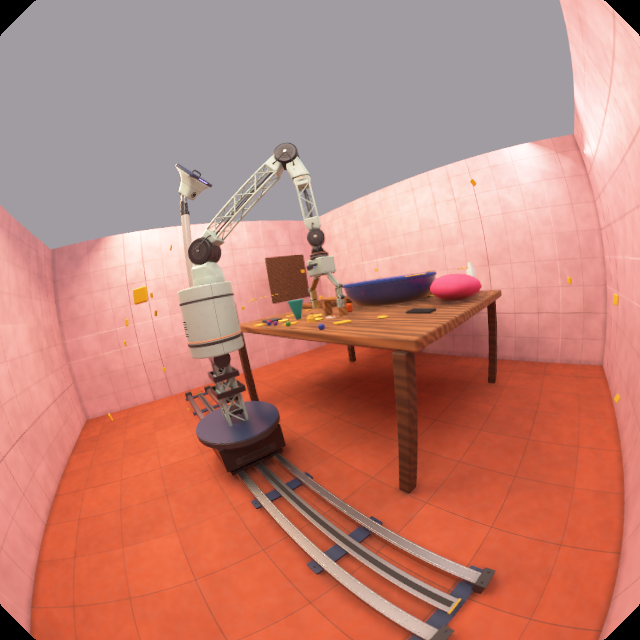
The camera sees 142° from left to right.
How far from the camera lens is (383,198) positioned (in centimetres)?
264.7

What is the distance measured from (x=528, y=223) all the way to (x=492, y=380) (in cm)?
133.1

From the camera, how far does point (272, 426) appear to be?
4.024 ft

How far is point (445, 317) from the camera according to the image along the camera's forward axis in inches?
38.58

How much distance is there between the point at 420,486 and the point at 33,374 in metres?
2.57

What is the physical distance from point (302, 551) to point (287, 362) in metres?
2.65

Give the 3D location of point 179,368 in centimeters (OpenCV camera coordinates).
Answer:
(-160.0, 55.2, 260.5)

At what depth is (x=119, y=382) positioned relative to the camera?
7.075ft

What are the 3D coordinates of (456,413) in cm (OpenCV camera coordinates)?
(86.3, 59.1, 140.0)

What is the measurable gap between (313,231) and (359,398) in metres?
1.34

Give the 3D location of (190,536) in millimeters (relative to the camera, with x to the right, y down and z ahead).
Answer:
(-550, 920, 722)

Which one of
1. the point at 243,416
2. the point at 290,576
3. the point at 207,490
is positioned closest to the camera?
the point at 290,576

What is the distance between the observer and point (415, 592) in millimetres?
409

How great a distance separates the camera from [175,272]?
2.57 metres

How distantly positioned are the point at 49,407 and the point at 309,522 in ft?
6.90

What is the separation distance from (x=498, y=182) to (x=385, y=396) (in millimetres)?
2079

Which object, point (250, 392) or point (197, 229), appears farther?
point (197, 229)

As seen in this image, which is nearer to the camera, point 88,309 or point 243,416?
point 243,416

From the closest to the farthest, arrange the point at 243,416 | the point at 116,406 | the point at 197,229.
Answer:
the point at 243,416
the point at 116,406
the point at 197,229

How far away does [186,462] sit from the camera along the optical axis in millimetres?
1290

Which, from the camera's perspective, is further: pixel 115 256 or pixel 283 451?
pixel 115 256

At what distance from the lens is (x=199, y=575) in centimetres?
52.8

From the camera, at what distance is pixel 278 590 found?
498 millimetres
